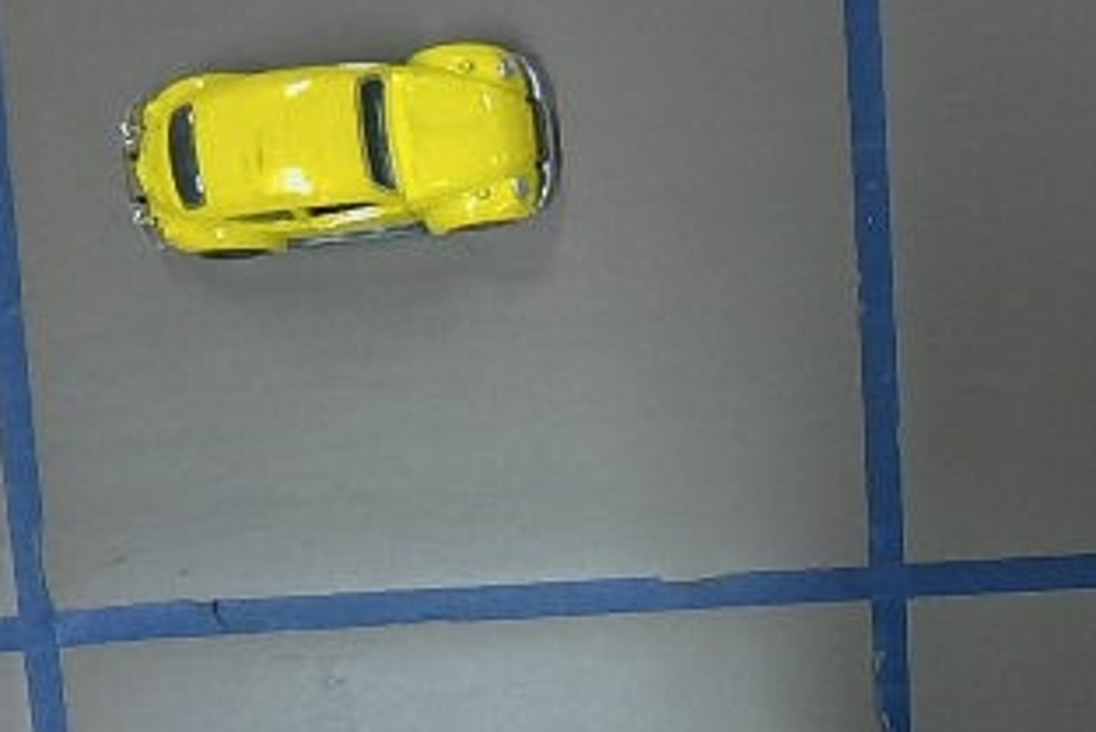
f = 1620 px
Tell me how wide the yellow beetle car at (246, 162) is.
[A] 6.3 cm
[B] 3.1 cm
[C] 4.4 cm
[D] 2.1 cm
C
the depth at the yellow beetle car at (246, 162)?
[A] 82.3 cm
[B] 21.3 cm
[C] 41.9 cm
C
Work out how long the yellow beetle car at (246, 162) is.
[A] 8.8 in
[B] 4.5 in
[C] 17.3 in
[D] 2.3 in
B
